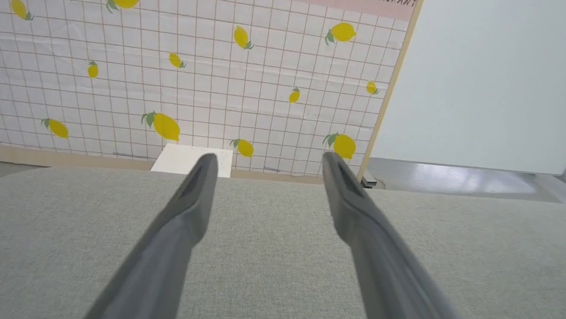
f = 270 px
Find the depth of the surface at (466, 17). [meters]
The surface at (466, 17) is at a depth of 0.955 m.
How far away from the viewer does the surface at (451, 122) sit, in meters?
The distance from the camera to the surface at (451, 122) comes out to 1.171 m.
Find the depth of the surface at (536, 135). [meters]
In camera coordinates, the surface at (536, 135) has a depth of 1.273 m.
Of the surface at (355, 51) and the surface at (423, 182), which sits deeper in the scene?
Looking at the surface at (355, 51) and the surface at (423, 182), the one further back is the surface at (423, 182).
